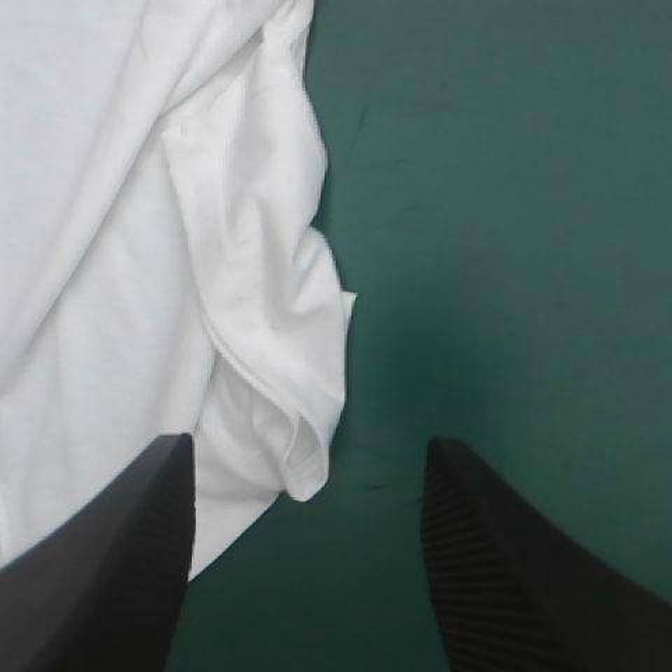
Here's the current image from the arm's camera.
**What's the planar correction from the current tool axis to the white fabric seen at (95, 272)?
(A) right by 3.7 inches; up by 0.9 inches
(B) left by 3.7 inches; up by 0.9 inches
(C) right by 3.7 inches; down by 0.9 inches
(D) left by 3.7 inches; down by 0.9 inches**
(D)

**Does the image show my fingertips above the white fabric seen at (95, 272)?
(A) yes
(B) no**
(B)

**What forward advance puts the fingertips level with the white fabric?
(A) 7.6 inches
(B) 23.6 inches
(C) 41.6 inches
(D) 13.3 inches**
(A)

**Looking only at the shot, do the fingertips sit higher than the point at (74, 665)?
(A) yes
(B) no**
(A)

